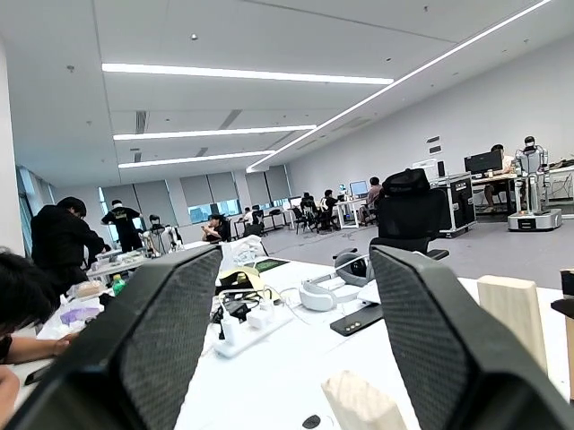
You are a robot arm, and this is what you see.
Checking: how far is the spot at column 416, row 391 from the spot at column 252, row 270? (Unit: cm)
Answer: 121 cm
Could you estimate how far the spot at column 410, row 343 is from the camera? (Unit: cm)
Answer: 7 cm
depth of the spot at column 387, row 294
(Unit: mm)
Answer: 85 mm
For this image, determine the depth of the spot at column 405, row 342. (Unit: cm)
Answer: 8 cm
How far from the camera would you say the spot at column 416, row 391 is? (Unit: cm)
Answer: 7 cm
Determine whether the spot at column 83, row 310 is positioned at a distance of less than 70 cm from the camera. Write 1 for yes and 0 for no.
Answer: 0
